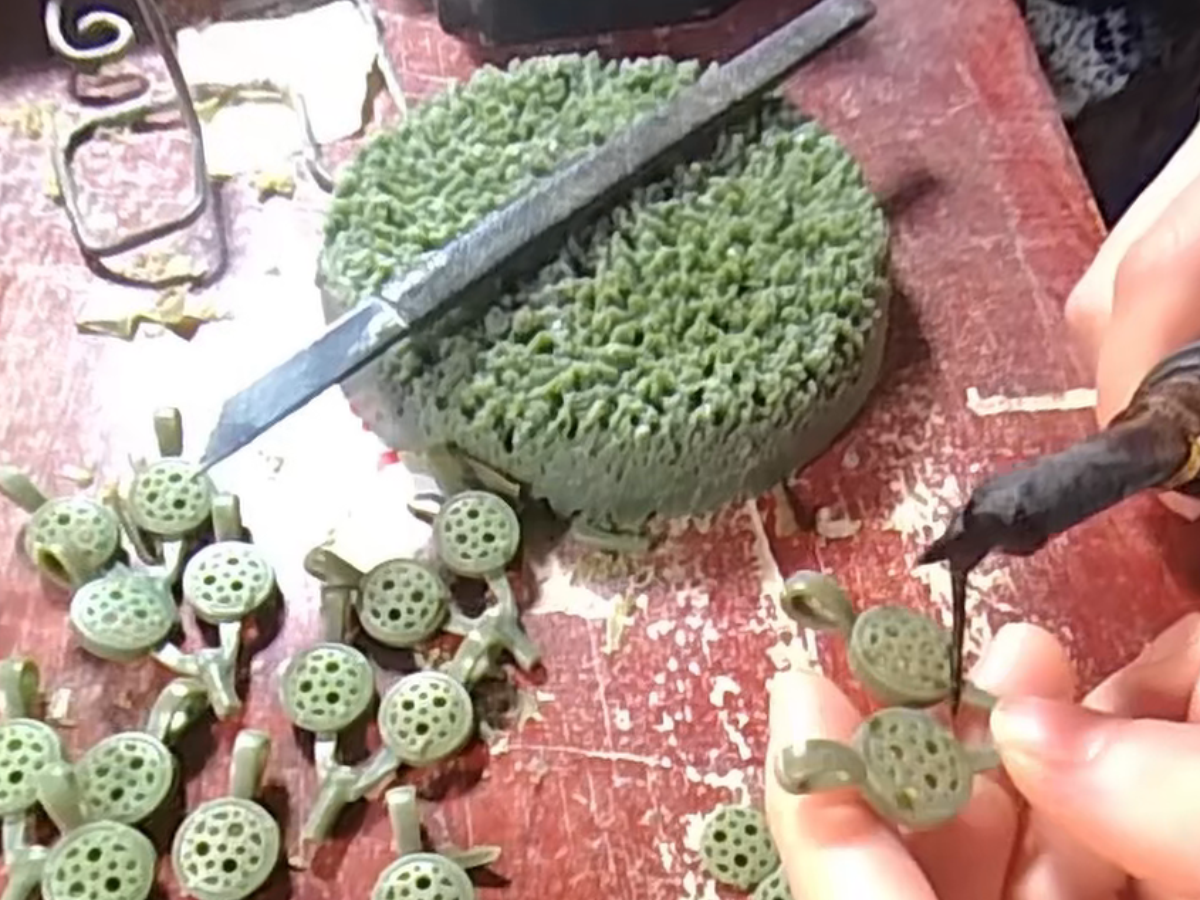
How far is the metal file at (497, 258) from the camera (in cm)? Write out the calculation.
Edge pixels: (201, 452), (865, 0)
Real size ≈ 14.2 cm
Size in the image = √((865 - 201)² + (452 - 0)²) = 803 px
Focal length ≈ 1010 px
Depth = focal length × real size / size in the image = 1010 × 14.2 / 803 = 17.9 cm
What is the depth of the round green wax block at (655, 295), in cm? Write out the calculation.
Edge pixels: (317, 284), (889, 284)
Real size ≈ 10.7 cm
Size in the image = 889 - 317 = 572 px
Depth = focal length × real size / size in the image = 1010 × 10.7 / 572 = 18.9 cm
